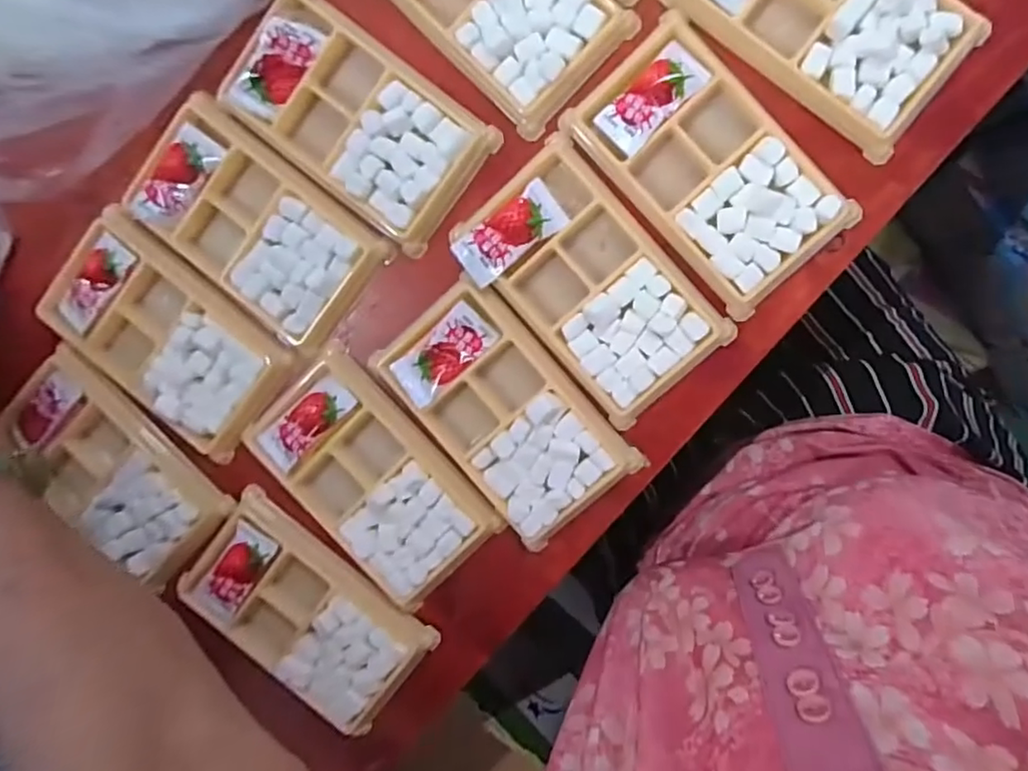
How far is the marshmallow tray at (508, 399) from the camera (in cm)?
32.1
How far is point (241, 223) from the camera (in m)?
0.321
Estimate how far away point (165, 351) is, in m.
0.330
